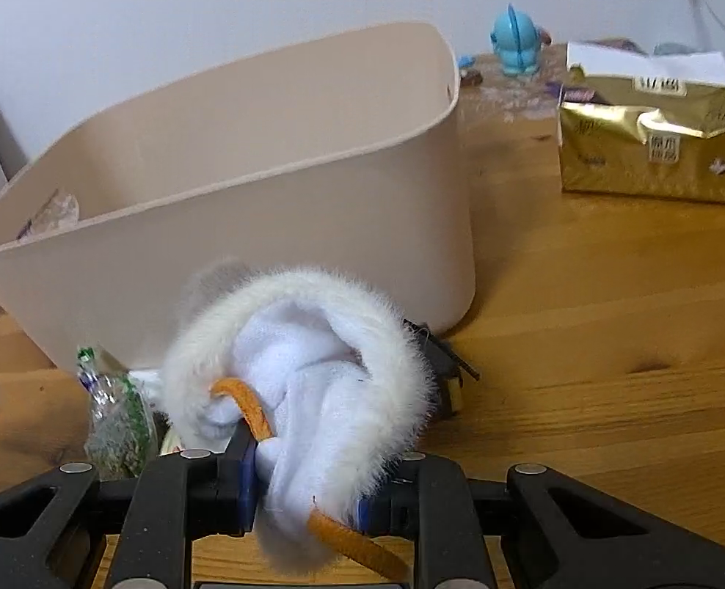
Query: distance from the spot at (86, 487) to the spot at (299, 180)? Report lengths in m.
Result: Looks like 0.148 m.
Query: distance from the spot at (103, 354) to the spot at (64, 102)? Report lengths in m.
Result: Looks like 0.530 m.
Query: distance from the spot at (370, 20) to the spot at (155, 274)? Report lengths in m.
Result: Looks like 0.466 m.
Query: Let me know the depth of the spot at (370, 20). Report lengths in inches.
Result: 22.6 in or so.
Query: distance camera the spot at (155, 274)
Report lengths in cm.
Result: The camera is 23.9 cm from the spot at (155, 274).
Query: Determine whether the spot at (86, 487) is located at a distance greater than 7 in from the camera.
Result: no
